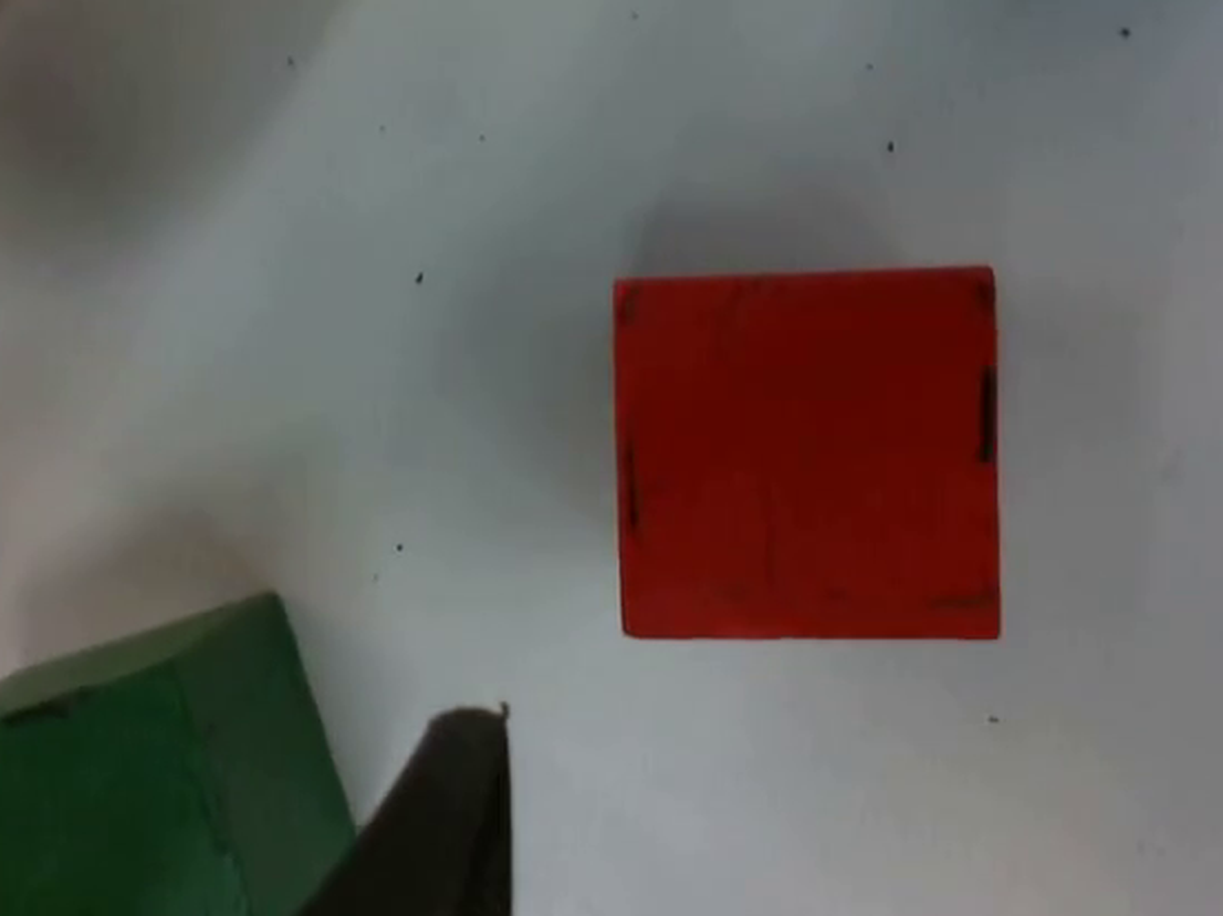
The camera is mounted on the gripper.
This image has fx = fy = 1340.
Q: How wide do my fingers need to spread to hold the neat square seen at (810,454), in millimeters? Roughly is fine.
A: 49 mm
